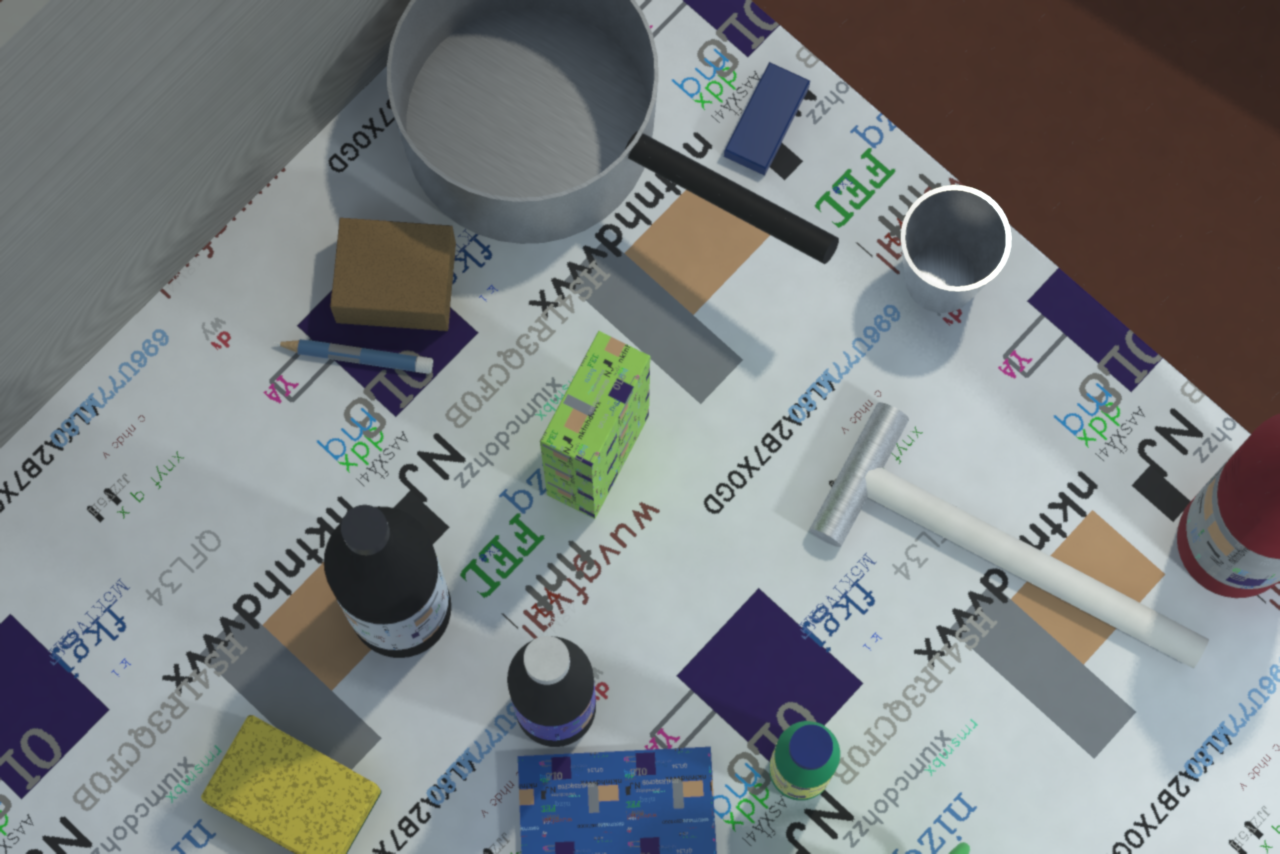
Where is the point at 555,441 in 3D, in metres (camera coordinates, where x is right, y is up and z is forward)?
(-0.058, -0.010, 2.015)

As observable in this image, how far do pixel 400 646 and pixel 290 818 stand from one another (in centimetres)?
14.6

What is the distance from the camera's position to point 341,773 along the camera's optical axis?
2.11 meters

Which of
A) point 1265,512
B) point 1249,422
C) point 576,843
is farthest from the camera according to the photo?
point 1249,422

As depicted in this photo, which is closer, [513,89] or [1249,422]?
[513,89]

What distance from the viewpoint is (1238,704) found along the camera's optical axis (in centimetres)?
215.5

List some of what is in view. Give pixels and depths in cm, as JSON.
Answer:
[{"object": "marker", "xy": [359, 355], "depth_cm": 220.3}]

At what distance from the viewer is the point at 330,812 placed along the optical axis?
2.10 meters

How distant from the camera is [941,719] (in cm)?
215.2

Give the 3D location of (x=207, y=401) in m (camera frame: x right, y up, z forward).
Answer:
(-0.327, 0.019, 2.207)

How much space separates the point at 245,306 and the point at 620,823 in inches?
19.13

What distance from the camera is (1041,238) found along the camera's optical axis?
318.8 cm

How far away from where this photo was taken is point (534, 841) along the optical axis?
2.12m

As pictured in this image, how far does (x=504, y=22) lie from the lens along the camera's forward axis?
227.3 cm

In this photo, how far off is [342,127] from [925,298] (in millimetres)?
469

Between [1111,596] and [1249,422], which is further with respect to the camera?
[1249,422]

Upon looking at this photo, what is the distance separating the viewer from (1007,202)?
125.90 inches

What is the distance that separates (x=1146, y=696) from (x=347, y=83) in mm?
757
